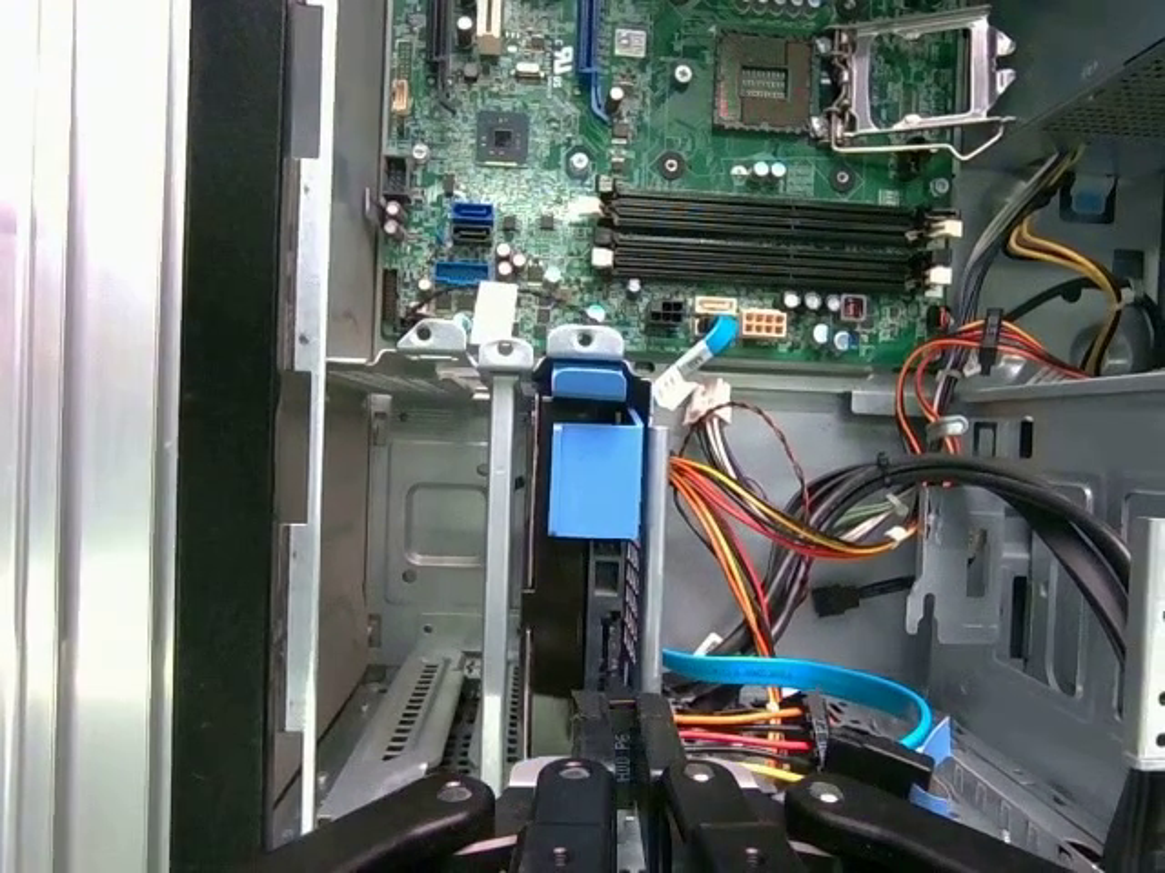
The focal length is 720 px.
| the processor chip at (x=761, y=71) span across (m) | 0.041 |
